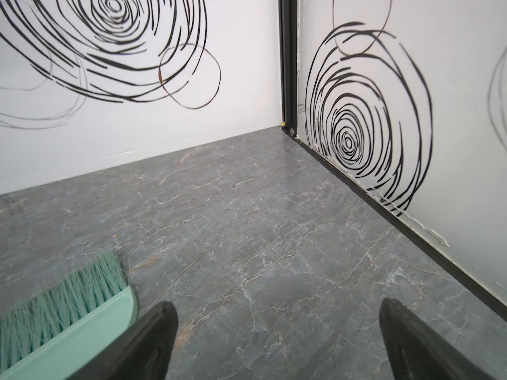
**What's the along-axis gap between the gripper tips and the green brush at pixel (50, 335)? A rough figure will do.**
Close to 0.06 m.

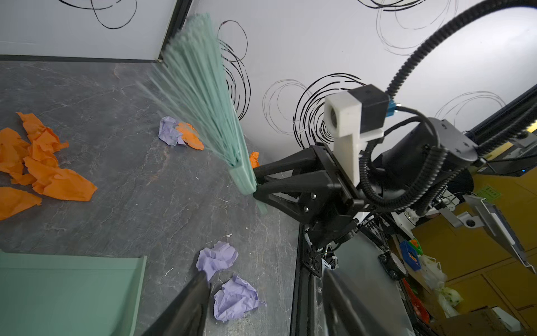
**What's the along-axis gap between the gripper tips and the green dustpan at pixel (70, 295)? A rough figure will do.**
Close to 0.08 m.

